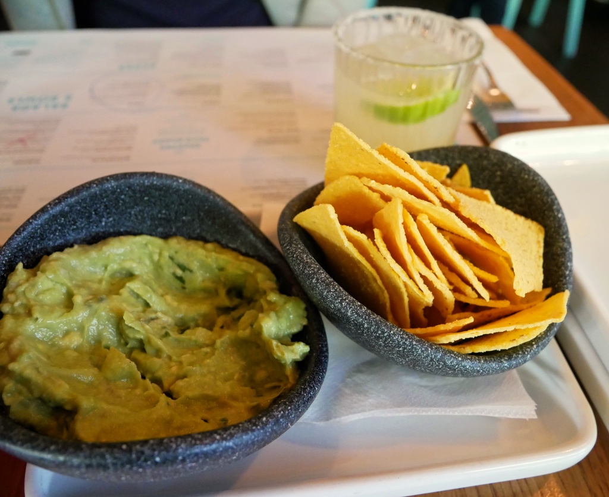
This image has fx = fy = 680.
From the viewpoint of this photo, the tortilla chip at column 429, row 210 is 11.3 in away.
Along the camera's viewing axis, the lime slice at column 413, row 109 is 15.0 in out.
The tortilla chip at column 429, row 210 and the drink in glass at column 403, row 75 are 4.6 in apart.
